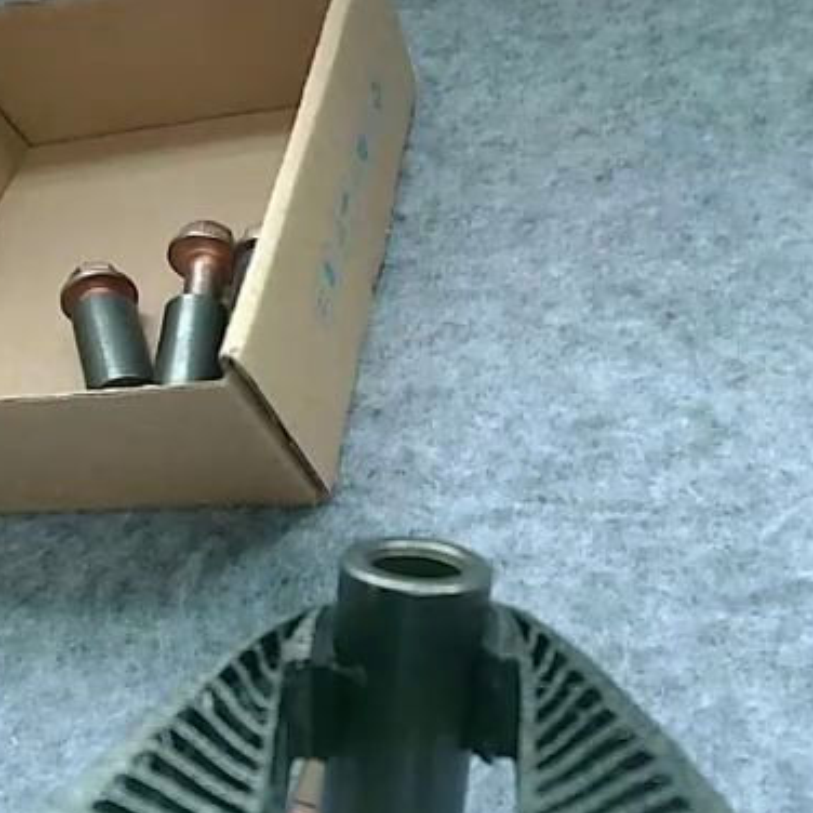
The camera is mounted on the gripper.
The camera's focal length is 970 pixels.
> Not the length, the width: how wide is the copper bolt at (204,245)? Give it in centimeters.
1.8 cm
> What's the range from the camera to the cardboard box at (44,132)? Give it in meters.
0.338 m
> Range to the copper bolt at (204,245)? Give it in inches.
10.4 in
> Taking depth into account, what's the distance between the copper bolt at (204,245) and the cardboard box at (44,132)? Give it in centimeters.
11.7 cm
